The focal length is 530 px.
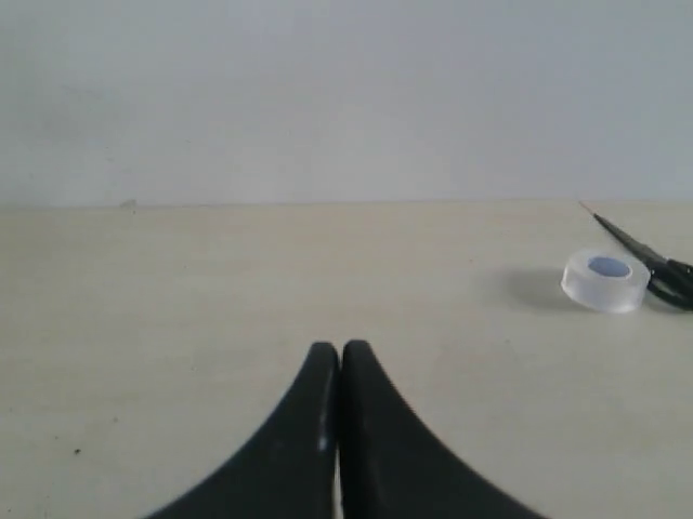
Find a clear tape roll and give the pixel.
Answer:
[604,279]

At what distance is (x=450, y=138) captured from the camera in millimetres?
709

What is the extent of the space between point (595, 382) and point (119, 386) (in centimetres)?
38.4

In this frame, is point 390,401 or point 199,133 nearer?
point 390,401

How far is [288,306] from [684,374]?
354mm

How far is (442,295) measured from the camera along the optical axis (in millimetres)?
554

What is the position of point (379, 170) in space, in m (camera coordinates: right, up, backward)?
(0.047, 0.090, -0.725)

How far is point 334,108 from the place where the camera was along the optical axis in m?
0.68

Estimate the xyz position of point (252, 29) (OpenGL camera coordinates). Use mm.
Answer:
(-106, 239, -619)

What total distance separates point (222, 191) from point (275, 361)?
33.7 centimetres

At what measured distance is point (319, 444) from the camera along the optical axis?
7.6cm

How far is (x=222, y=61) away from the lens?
2.083ft

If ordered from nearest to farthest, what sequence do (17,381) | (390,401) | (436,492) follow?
(436,492) → (390,401) → (17,381)

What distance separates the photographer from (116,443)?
37.3 cm

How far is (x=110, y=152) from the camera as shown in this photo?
27.06 inches

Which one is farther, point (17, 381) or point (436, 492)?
point (17, 381)

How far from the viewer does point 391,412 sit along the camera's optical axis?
0.09 meters

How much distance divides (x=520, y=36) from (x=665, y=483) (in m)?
0.50
